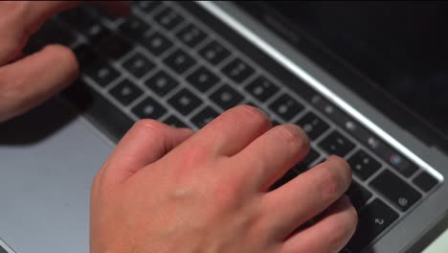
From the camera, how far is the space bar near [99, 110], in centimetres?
69.9 cm
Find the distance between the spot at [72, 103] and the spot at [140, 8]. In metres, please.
0.092 m
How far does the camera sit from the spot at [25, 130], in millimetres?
688 mm
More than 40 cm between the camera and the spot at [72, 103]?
Yes
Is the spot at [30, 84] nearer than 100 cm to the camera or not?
Yes
